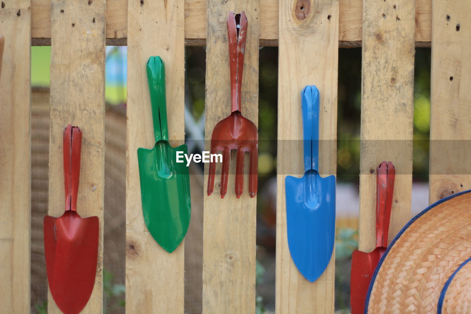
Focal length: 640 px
Along the camera's viewing axis, the rake tine located at column 225, row 171 is 32.4 inches out.
Along the camera's viewing axis, the green garden trowel located at column 163, row 171 is 32.6 inches out.
Along the camera's viewing axis, the blue garden trowel located at column 310, row 201 is 32.6 inches out.
